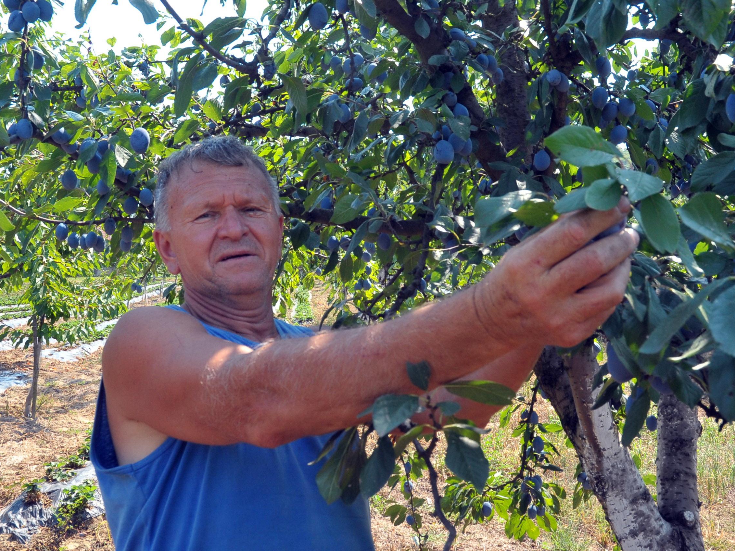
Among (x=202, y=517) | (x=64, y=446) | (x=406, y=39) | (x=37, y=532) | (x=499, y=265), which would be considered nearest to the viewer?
(x=499, y=265)

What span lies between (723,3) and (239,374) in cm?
88

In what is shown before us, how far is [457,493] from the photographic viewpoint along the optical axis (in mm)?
2377

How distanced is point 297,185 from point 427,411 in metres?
1.20

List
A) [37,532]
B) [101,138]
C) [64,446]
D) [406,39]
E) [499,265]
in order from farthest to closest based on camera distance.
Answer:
[64,446] → [37,532] → [406,39] → [101,138] → [499,265]

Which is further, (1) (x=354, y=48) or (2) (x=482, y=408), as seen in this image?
(1) (x=354, y=48)

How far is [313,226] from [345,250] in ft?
0.53

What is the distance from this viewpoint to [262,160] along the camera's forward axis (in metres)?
1.68

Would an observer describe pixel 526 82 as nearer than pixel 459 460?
No

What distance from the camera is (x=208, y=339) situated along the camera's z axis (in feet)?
3.69

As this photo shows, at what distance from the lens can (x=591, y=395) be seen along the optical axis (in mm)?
1730

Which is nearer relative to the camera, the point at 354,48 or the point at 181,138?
the point at 181,138

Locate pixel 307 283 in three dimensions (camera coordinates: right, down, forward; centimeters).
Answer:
(-36, 5, 373)

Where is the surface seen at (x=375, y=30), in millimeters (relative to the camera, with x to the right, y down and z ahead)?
(21, -659, 1653)

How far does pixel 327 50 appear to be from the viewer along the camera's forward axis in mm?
2267

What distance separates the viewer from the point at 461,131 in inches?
57.4

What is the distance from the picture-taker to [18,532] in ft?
14.6

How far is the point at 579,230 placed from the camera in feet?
2.20

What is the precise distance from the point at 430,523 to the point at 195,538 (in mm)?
3376

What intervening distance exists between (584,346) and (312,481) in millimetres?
619

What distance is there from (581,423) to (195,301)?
1.13m

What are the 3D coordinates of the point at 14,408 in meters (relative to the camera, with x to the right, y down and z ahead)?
(-4.28, 1.62, 7.65)

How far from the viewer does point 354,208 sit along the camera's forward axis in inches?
55.3
